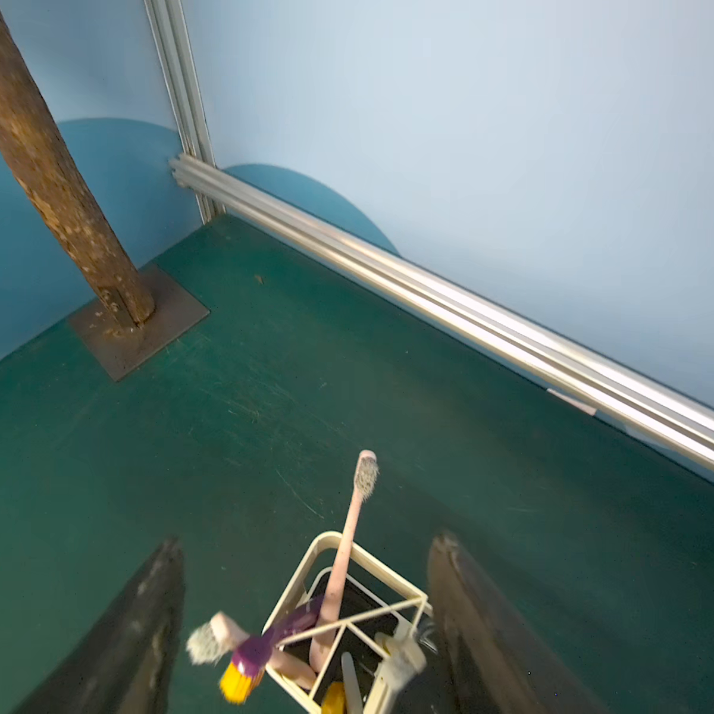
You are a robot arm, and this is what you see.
**Question:** if the hand moves 41 cm straight ahead, does it still fall short of the tree trunk at (35, 160)
[a] Yes [b] No
**Answer:** b

**Question:** In tool terms, how much left/right and up/down until the tool tip points at the tree trunk at (35, 160)?
[a] left 23.6 cm and down 5.8 cm [b] right 23.6 cm and up 5.8 cm [c] right 23.6 cm and down 5.8 cm [d] left 23.6 cm and up 5.8 cm
**Answer:** d

**Question:** how far is the pink toothbrush at (344, 555) away from the gripper tips
[a] 18.8 cm [b] 10.0 cm [c] 35.4 cm [d] 66.6 cm
**Answer:** a

